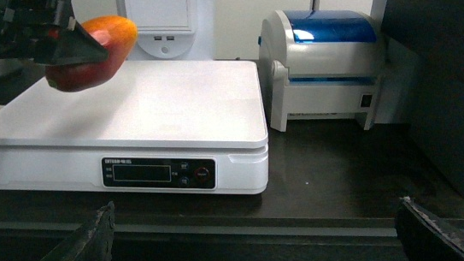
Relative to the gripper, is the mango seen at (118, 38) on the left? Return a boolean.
True
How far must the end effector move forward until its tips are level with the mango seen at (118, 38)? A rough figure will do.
280 mm
